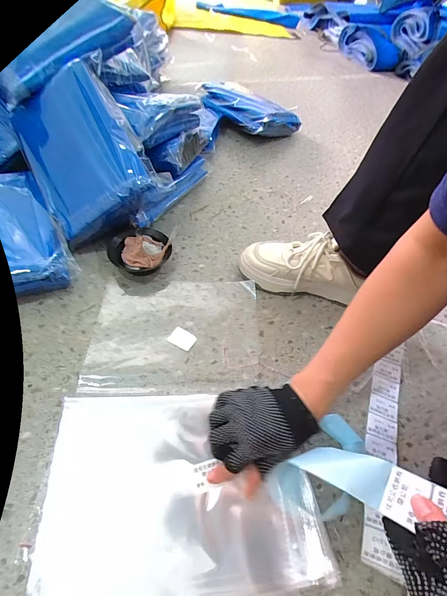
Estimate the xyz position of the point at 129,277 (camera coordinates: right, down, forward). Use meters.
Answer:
(-0.168, -0.035, 0.548)

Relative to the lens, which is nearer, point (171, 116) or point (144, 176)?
point (144, 176)

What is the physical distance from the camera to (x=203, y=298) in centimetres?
54.0

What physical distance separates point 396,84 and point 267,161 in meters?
0.941

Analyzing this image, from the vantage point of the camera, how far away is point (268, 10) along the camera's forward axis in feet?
6.080

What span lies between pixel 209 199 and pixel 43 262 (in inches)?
15.38

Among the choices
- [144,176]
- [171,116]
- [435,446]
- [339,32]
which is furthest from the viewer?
[339,32]

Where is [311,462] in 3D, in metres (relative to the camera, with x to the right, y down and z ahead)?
(0.089, 0.166, 0.313)

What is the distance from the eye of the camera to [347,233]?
0.441m

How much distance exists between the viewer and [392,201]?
36.3cm

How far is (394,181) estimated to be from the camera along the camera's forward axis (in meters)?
0.357

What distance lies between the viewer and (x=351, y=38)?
1536mm

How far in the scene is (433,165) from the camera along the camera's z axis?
319mm

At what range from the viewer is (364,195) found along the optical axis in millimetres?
400

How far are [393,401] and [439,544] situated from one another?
26.6 cm

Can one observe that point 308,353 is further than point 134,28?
No

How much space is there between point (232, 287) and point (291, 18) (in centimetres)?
212.7

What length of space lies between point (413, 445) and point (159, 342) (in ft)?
1.257

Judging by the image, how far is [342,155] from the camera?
930 millimetres

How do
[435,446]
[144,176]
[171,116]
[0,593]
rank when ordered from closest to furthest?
[0,593], [435,446], [144,176], [171,116]

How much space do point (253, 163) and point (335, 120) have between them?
1.576ft

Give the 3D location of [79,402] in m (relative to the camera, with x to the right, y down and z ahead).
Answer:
(-0.181, 0.132, 0.389)

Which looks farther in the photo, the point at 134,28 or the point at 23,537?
the point at 134,28
